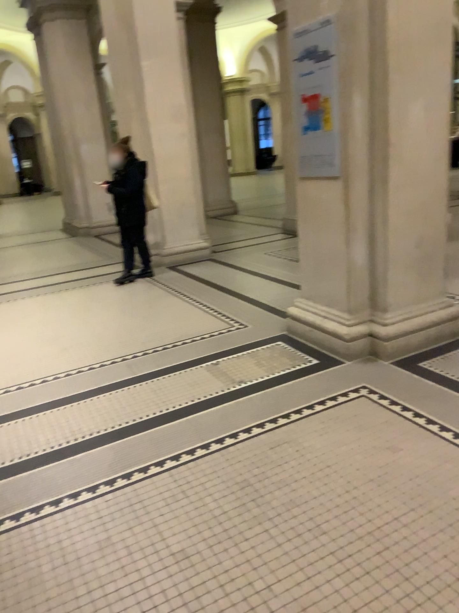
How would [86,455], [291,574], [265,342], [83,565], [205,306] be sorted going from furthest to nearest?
[205,306], [265,342], [86,455], [83,565], [291,574]

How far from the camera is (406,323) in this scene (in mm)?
3320

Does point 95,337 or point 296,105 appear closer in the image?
point 296,105

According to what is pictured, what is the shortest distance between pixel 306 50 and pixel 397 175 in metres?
0.97

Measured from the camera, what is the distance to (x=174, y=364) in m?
3.54

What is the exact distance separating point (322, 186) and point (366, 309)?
87cm

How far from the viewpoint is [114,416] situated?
2.88m

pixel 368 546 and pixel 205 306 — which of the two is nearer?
pixel 368 546

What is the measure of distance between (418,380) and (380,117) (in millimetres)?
1580

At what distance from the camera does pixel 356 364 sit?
10.7 ft

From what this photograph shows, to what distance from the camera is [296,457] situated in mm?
2357

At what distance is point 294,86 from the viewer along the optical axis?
334 cm

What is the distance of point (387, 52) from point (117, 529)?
2.82 metres

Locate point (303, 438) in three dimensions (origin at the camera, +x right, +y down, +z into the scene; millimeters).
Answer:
(373, 686, 2506)

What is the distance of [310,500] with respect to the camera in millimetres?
2057

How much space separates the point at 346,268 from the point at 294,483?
1.63m

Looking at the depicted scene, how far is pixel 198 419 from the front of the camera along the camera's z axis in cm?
278

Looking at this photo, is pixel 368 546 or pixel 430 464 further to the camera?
pixel 430 464

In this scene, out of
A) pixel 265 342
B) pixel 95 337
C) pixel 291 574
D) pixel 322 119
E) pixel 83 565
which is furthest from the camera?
pixel 95 337

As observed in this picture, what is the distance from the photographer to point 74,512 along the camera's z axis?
2.12 metres

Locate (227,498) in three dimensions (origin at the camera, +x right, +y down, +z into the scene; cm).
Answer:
(-1, 83, 212)

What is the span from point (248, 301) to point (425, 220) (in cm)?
194

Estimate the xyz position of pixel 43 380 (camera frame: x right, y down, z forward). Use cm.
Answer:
(-127, 55, 345)
